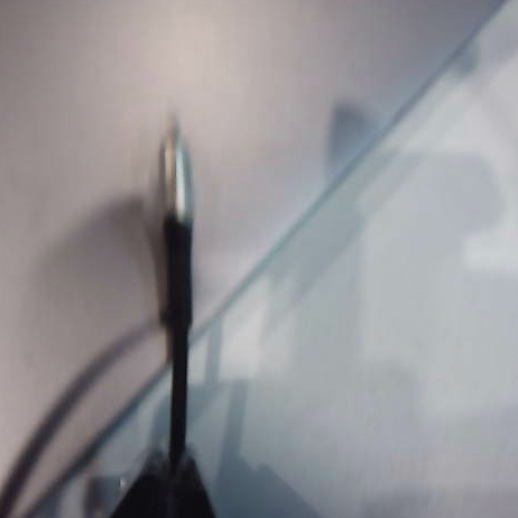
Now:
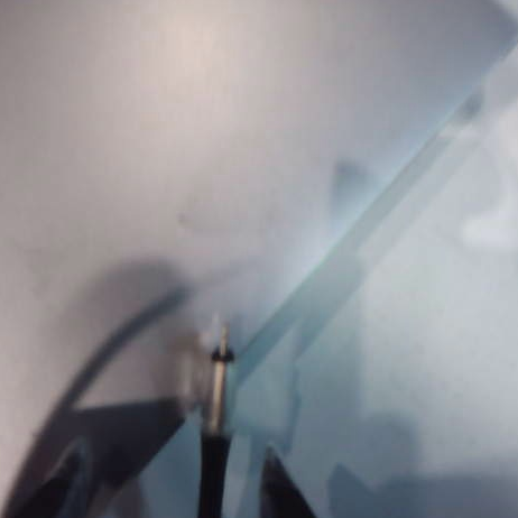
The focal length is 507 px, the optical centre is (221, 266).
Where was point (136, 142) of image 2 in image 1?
[130, 81]
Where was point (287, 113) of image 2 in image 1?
[282, 55]
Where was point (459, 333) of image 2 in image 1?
[458, 282]
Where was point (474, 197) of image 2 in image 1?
[473, 149]
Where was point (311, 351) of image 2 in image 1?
[308, 298]
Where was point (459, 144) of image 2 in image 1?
[457, 96]
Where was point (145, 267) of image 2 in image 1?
[139, 203]
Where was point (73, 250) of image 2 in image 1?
[67, 185]
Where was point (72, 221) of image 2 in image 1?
[66, 156]
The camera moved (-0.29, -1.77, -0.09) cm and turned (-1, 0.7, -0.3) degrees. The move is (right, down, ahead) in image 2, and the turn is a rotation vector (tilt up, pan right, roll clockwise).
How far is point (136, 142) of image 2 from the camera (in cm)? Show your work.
Match in image 1: (130, 81)
Lens distortion: small
With the camera's turn undone = (130, 81) rotated by (1, -0.7, 0.3) degrees = (124, 70)
Shift in y = 70 − 142 = -72 px
Pixels from centre = 70 − 266 = -196 px
Depth = (focal length × move down − pixels from centre × move ahead) / shift = (507 × (-1.77) − (-196) × (-0.09)) / (-72) = (-897.39 − 17.64) / (-72) = -915.03 / (-72) = 12.7 cm
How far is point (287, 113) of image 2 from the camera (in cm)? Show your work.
Match in image 1: (282, 55)
Lens distortion: small
With the camera's turn undone = (282, 55) rotated by (1, -0.7, 0.3) degrees = (277, 45)
Shift in y = 45 − 113 = -68 px
Pixels from centre = 45 − 266 = -221 px
Depth = (focal length × move down − pixels from centre × move ahead) / shift = (507 × (-1.77) − (-221) × (-0.09)) / (-68) = (-897.39 − 19.89) / (-68) = -917.28 / (-68) = 13.5 cm
